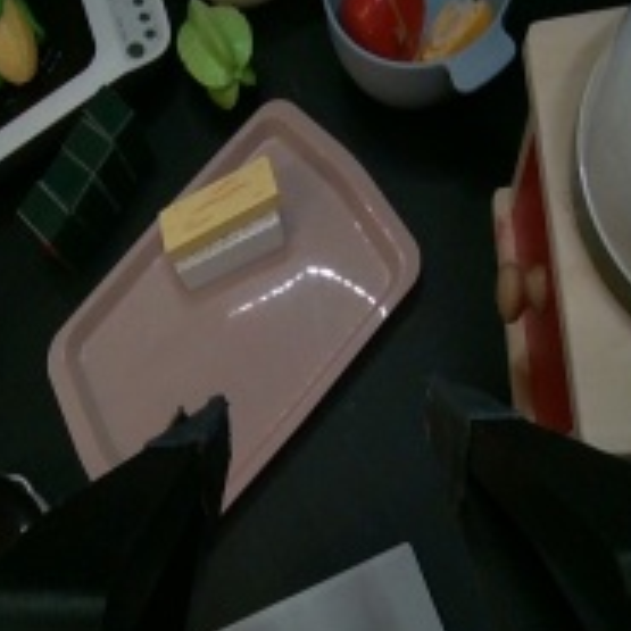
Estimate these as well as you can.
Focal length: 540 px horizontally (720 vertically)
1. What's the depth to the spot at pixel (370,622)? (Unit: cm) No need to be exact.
24 centimeters from the camera.
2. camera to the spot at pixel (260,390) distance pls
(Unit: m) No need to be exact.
Around 0.36 meters.
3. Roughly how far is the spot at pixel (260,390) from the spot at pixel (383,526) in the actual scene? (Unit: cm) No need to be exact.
Roughly 10 centimeters in a straight line.
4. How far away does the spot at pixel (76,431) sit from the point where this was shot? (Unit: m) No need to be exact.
Looks like 0.36 meters.
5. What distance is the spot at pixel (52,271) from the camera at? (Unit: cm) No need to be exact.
It's 42 centimeters away.
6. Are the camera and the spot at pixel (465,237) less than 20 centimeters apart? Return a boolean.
false
